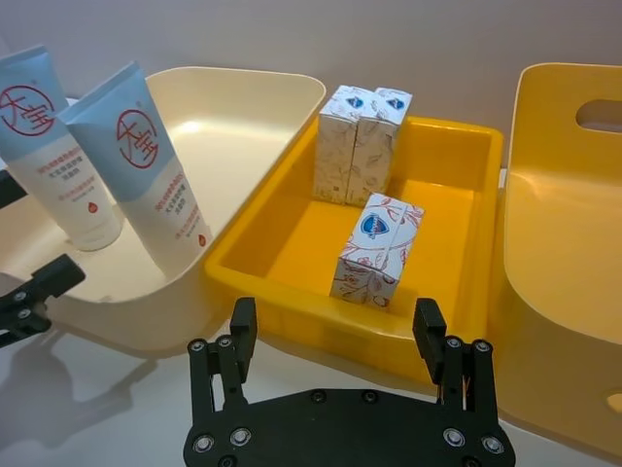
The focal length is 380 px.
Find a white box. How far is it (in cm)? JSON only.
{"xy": [348, 102], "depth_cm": 34.0}
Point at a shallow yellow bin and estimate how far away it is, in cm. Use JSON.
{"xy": [569, 223], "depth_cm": 36.1}
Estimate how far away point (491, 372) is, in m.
0.139
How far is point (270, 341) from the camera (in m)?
0.293
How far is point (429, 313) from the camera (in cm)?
16.3
